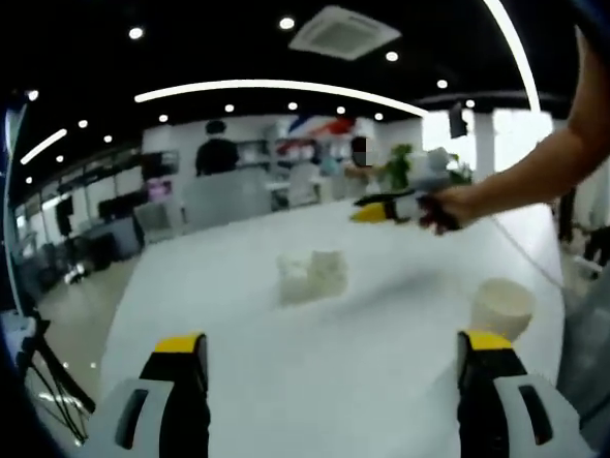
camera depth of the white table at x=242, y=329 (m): 0.31
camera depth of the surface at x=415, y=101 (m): 4.60
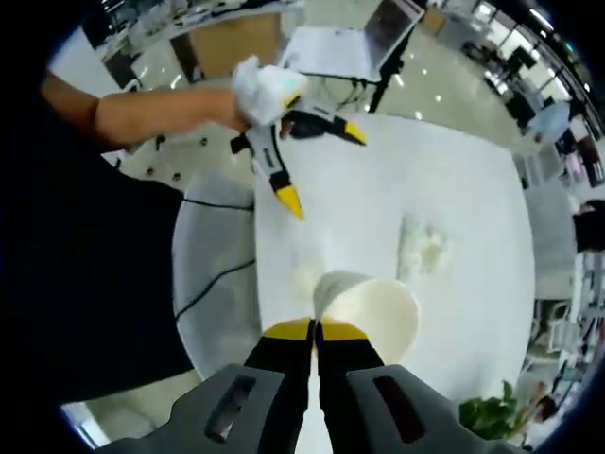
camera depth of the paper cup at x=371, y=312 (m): 0.11
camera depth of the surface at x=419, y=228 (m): 0.42
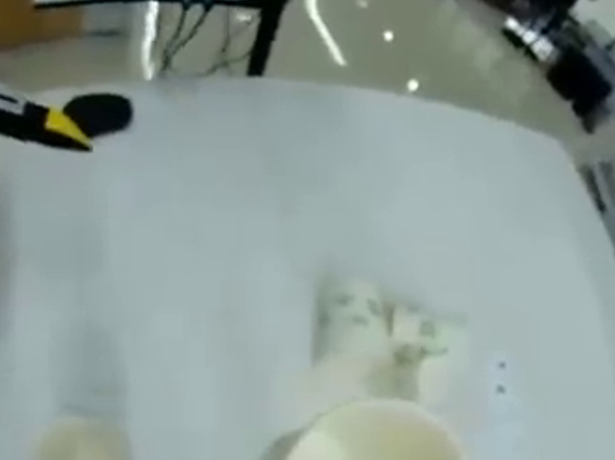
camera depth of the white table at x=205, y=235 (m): 0.41
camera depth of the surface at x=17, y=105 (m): 0.24
